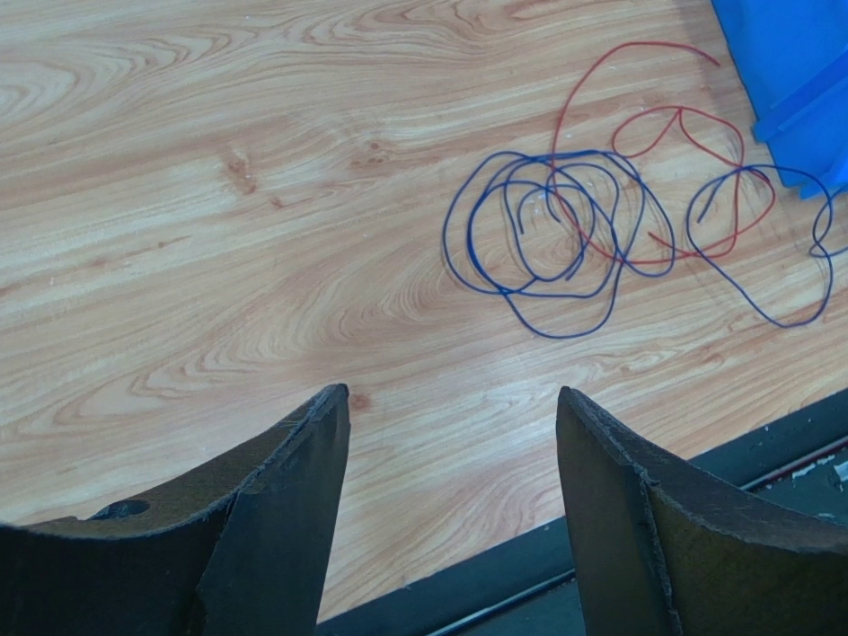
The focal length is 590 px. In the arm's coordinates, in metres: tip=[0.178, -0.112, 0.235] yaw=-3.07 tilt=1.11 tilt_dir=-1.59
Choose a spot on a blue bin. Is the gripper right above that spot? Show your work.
Blue bin: pixel (825, 79)
Going straight down, the gripper lands at: (389, 437)
Offset right in the image ≈ 0.282 m
Offset up in the image ≈ 0.241 m
Image right, in the arm's axes = (cos(yaw), sin(yaw)) = (cos(-3.07), sin(-3.07)) = (-0.997, -0.072)
Image up, in the arm's axes = (-sin(yaw), cos(yaw)) = (0.072, -0.997)
Move = offset right × image right + offset up × image up = 0.282 × (-0.997, -0.072) + 0.241 × (0.072, -0.997) = (-0.264, -0.261) m
Goal = tip + move = (0.178, -0.112) + (-0.264, -0.261) = (-0.086, -0.373) m
Length of the move = √((-0.264)² + (-0.261)²) = 0.371 m
Lined up (within 0.02 m)? 0.371 ≥ 0.02, so no
